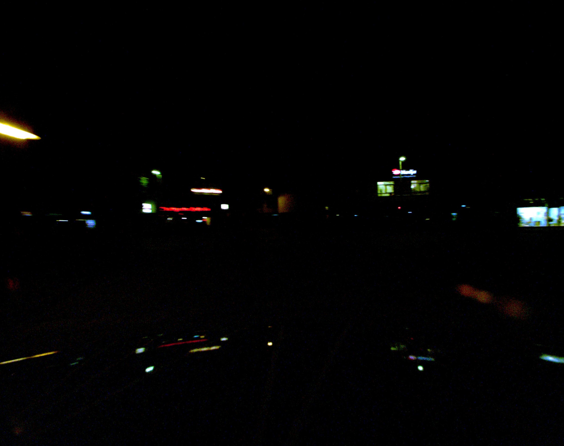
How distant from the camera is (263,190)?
163ft

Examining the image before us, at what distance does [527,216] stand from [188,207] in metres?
45.4

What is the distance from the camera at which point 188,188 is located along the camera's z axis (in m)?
31.9

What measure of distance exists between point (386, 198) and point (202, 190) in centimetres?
2765

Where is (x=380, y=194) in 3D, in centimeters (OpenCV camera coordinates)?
(1249, -396, 2529)

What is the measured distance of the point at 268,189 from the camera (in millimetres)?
41363

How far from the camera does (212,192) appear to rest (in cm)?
3387

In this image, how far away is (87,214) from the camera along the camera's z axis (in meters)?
30.7

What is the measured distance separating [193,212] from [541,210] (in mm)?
45677

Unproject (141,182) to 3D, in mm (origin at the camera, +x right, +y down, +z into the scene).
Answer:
(-17149, -5123, 24031)

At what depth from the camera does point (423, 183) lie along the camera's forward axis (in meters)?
24.5

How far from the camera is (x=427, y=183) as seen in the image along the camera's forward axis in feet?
80.5

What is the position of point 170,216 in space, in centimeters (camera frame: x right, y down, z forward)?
(-1752, -141, 3067)

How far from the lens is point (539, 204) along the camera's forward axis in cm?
2676

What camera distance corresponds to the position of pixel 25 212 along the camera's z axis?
108 ft

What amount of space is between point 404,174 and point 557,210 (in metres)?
17.1
